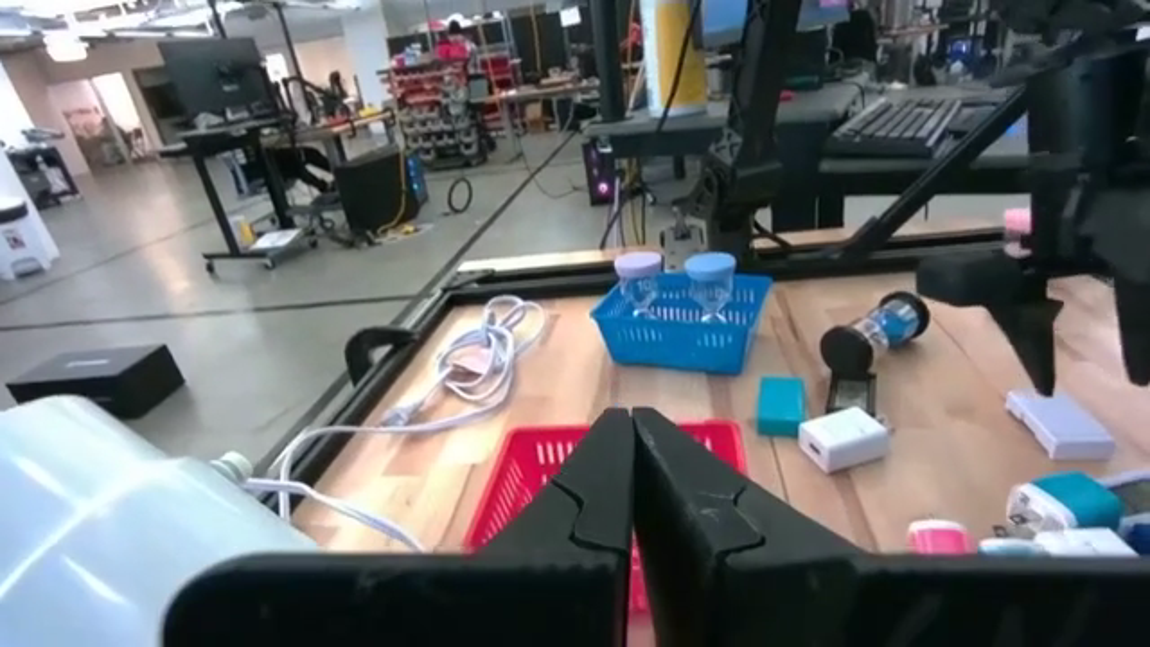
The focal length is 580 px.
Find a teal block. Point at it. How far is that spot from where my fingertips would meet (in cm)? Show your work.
Where the fingertips would meet: at (634, 430), depth ≈ 11.0 cm
Teal block: at (780, 416), depth ≈ 44.0 cm
Forward = object depth - fingertip depth = 44.0 - 11.0 = 33.0 cm
Right of the fingertips ≈ 14.2 cm
Down from the fingertips ≈ 4.7 cm
Total distance = √(forward² + right² + down²) = √(33.0² + 14.2² + 4.7²) = 36.2 cm
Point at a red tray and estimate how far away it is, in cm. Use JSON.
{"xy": [536, 450], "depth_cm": 39.7}
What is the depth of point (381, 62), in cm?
483.5
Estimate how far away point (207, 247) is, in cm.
458.4
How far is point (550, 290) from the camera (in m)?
0.751
